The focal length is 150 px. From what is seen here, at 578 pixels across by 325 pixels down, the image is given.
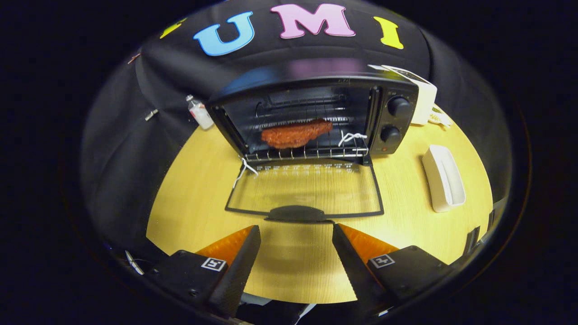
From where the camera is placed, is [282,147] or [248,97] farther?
[282,147]

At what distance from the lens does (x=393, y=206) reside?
0.652ft

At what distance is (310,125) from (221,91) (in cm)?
17.3

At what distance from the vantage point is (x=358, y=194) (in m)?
0.233

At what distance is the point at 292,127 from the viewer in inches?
10.23

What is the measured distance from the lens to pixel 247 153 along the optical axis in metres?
0.296

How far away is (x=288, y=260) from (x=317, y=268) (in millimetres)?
47

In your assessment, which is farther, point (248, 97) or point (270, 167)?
point (270, 167)

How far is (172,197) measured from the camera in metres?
0.330

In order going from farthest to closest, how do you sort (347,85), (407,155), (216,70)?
1. (216,70)
2. (407,155)
3. (347,85)

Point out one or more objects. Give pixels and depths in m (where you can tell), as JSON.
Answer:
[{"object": "white rectangular tray-like container", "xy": [443, 178]}, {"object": "red-and-white label", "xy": [199, 113], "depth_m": 0.438}, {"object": "silver wire rack", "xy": [307, 152]}, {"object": "white string", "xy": [245, 164]}]

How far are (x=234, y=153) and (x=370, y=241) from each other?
0.375 m

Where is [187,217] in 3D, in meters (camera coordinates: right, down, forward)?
(-0.258, 0.136, 0.273)

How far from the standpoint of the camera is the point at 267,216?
0.246 meters

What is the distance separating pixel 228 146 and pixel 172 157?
516 millimetres

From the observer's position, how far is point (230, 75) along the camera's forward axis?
0.553 meters

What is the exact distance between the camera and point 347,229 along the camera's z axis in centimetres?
12.8

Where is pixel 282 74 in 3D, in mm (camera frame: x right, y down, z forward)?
(-18, -165, 182)
